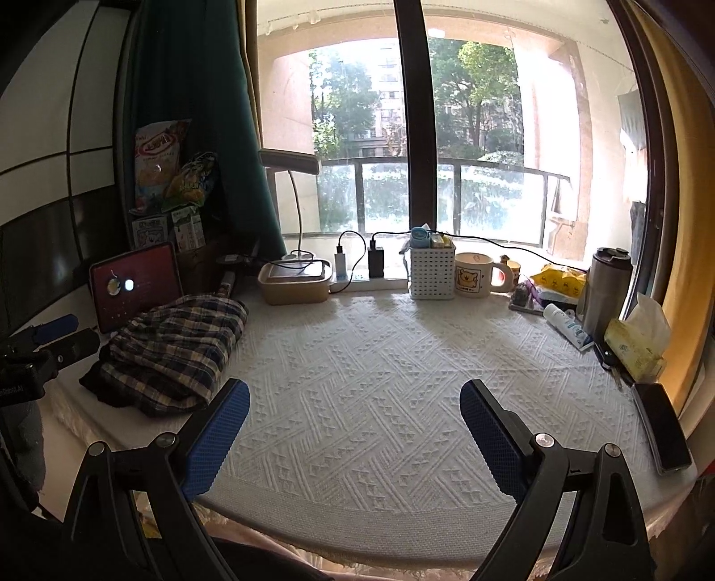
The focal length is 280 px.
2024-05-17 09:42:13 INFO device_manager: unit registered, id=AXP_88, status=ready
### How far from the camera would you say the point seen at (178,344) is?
about 35.7 centimetres

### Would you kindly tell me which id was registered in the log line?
AXP_88

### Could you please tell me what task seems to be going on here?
It looks as though the grippers may be about to handle the plaid cloth on the table, though no action is clearly under way.

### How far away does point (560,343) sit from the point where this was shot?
about 37.9 centimetres

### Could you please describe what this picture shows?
A table covered with a white patterned cloth stands by a large window, with a folded plaid garment, a tablet, a mug, a basket and other everyday items around its edges, and two dark gripper arms in the foreground.

